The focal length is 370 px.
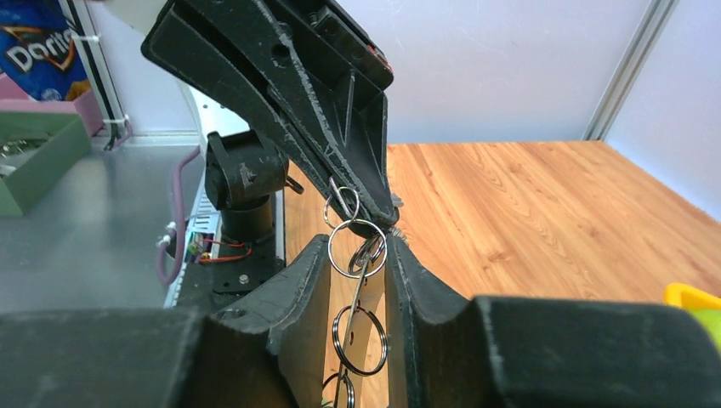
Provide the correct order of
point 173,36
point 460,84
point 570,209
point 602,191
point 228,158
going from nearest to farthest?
point 173,36, point 228,158, point 570,209, point 602,191, point 460,84

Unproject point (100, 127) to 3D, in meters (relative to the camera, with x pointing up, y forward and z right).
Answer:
(0.139, 0.672, -0.476)

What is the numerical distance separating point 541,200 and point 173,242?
0.569m

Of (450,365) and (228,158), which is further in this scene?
(228,158)

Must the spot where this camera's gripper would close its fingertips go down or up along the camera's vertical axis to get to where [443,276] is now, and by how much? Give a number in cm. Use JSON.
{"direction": "down", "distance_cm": 7.6}

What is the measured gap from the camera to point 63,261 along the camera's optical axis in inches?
16.95

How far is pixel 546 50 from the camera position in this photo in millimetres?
716

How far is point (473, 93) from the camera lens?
743 mm

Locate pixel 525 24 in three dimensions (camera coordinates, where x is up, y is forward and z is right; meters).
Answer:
(0.334, 0.680, 0.316)

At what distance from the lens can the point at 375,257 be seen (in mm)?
147

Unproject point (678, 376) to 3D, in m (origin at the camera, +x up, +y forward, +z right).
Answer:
(-0.014, 0.030, 0.027)

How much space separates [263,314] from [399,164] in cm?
61.1

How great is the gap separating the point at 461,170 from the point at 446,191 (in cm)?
8.1

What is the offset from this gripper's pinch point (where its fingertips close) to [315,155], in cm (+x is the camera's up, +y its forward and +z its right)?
(3.8, 0.4, -1.2)

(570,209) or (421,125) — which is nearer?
(570,209)

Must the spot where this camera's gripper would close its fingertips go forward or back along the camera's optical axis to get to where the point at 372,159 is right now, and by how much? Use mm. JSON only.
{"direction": "forward", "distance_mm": 24}

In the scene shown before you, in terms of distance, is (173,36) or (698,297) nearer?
(173,36)

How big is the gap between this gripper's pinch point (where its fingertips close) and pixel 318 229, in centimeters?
37.0

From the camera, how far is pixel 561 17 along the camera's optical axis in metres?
0.682

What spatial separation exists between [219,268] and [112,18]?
0.452 meters

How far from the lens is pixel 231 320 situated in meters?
0.065

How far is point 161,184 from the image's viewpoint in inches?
22.26

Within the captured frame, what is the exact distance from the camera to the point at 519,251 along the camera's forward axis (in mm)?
507

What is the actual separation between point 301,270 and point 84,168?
2.104 ft

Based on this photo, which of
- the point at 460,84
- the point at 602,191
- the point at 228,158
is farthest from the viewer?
the point at 460,84

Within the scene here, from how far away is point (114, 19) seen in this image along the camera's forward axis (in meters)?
0.572

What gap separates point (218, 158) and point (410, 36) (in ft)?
1.479
